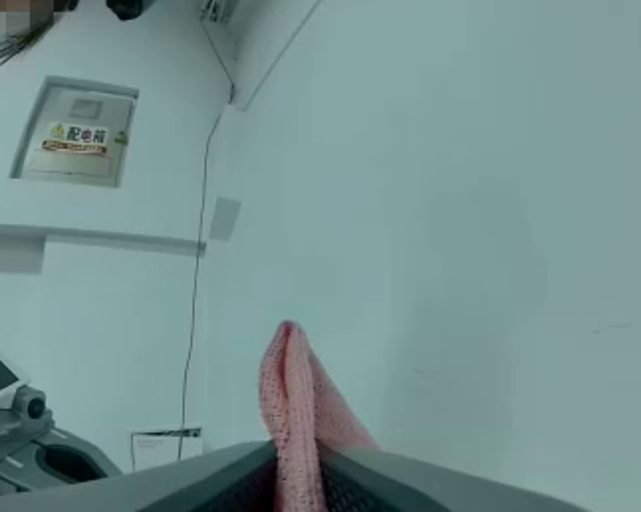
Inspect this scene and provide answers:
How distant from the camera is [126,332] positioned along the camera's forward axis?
1.011 metres

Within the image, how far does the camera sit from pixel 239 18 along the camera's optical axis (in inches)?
61.48

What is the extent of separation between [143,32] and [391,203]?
1756 millimetres

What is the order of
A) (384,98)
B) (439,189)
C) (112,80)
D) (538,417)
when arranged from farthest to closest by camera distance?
(112,80) → (384,98) → (439,189) → (538,417)

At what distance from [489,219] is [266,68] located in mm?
1186

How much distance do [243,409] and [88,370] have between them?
0.629 meters

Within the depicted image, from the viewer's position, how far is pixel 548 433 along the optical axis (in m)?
0.280

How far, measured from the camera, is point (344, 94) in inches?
28.77

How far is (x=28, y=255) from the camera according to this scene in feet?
2.969

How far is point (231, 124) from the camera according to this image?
53.48 inches

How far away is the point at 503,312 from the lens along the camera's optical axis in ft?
1.204

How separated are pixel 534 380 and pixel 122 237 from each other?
132.7 cm

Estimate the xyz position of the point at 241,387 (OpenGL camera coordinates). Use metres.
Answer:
(-0.275, -0.461, -0.955)

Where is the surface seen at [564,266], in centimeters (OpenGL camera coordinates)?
(29.3, -0.6, -31.1)

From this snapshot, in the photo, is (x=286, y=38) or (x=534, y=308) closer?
(x=534, y=308)

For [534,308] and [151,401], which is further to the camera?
[151,401]

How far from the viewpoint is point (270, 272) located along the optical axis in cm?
91.2

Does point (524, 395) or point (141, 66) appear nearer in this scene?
point (524, 395)

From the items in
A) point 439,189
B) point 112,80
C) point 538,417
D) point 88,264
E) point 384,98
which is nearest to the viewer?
point 538,417

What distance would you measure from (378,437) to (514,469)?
0.258 metres

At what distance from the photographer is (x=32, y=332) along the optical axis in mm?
845

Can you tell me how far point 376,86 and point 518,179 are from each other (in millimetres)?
406

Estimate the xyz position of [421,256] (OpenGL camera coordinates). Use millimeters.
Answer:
(170, 0, -494)
